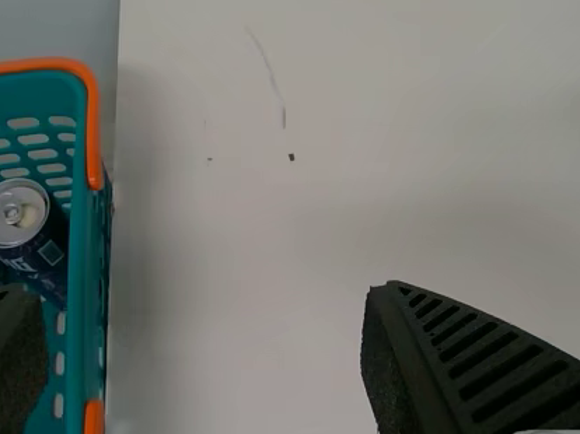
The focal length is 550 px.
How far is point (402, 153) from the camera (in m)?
0.379
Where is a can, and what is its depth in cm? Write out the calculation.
Location: (24, 230)
Edges: (8, 266), (63, 212)
Span in the image = sqrt((63 - 8)^2 + (266 - 212)^2) = 77 px
Actual span ≈ 5.2 cm
Depth = focal length * actual span / span in the image = 550 * 5.2 / 77 = 37.1 cm
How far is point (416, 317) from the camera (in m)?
0.104
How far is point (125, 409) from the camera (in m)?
0.324
